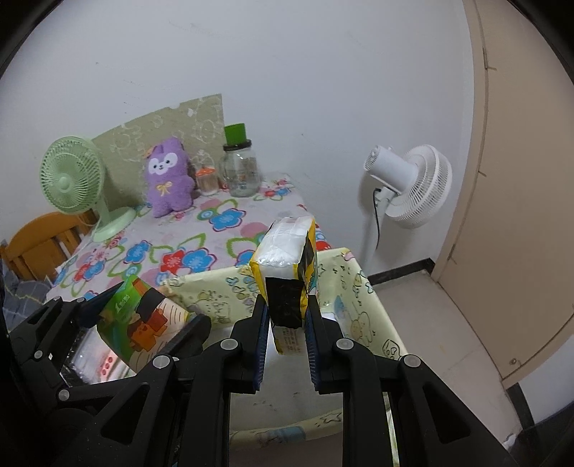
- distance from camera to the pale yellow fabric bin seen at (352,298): 19.6 centimeters.
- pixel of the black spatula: Not in this picture.
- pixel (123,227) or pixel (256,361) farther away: Pixel (123,227).
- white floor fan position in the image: (409,187)
